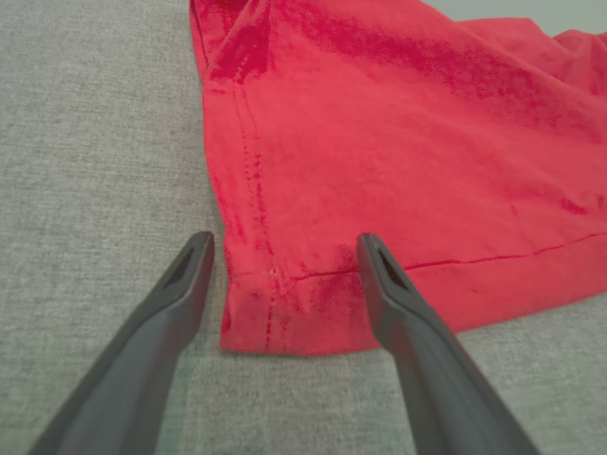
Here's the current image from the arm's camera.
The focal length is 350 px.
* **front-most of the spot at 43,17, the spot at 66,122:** the spot at 66,122
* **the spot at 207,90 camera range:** 126 mm
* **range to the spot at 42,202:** 103 mm
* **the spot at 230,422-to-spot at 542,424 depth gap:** 26 mm
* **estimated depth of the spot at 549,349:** 129 mm
